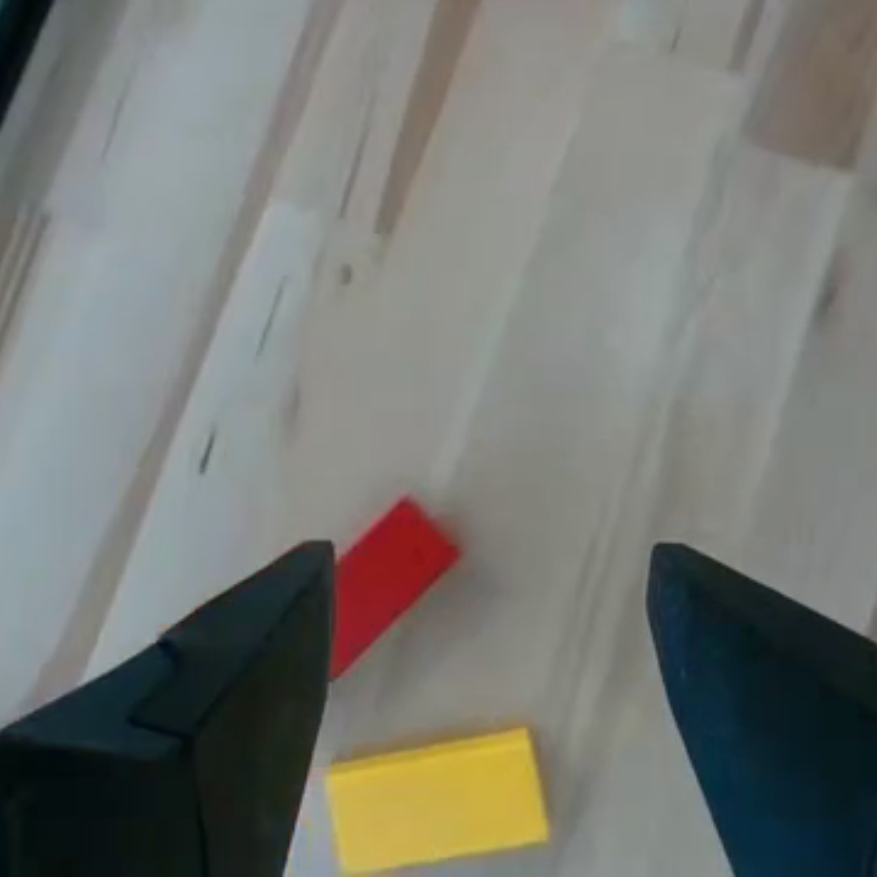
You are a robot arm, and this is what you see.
### Ranking the objects by how close they appear to the image's bottom edge, closest first, does the yellow block at (437,802) rank above the red block at (405,551)?
Yes

### Which of the yellow block at (437,802) or the red block at (405,551) would a wiper moving downward from the image's top border reach sooner?
The red block

